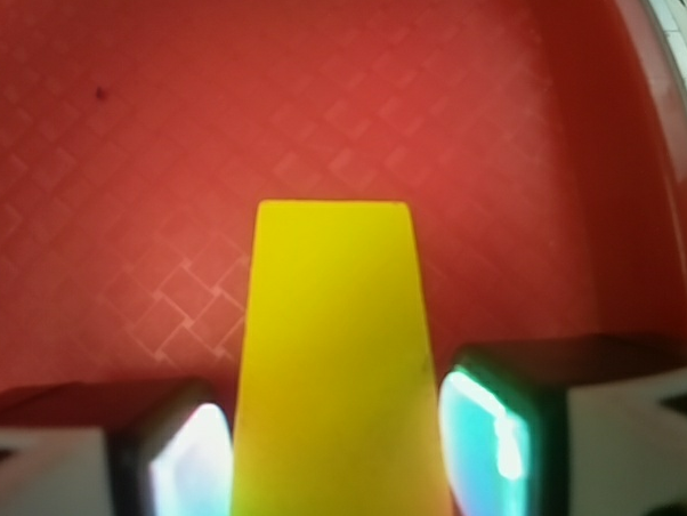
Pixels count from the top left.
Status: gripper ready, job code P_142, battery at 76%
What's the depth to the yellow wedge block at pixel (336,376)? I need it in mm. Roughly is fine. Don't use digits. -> Sixty-two millimetres.
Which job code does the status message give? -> P_142
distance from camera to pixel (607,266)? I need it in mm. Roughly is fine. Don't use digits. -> Seventy-seven millimetres.
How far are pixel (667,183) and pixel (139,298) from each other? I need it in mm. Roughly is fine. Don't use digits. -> One hundred six millimetres.
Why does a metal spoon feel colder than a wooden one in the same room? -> Metal conducts heat away from your hand faster than wood does.
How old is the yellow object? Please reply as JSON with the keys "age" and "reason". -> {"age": null, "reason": "A photo can't show how old the object is."}
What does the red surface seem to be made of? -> Plastic, by the look of it.
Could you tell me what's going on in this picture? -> A smooth yellow object with a tapered shape sits between two gripper fingers, above a red surface with a woven-looking pattern.
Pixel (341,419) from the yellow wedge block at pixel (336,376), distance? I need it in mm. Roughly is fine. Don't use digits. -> Seven millimetres.
